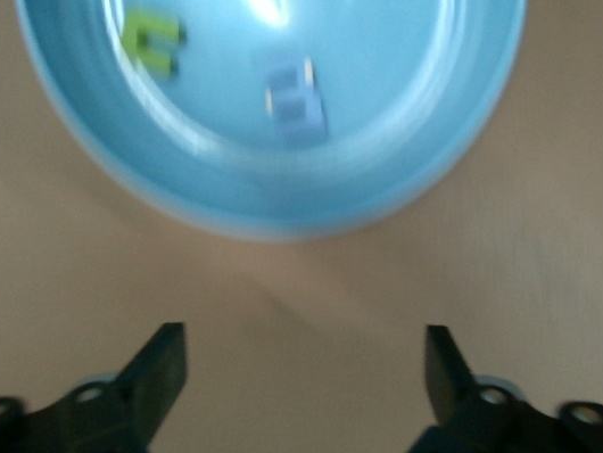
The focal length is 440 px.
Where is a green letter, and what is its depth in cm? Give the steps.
Position in the image: (133, 35)
Endpoints: (145, 66), (158, 15)
Span in the image = √((158 - 145)² + (66 - 15)²) = 53 px
Real span ≈ 2.3 cm
Depth = focal length × real span / span in the image = 440 × 2.3 / 53 = 19.1 cm
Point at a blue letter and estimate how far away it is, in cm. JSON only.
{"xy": [295, 100], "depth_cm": 20.0}
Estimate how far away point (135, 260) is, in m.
0.222
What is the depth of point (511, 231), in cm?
22.4
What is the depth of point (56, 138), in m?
0.207
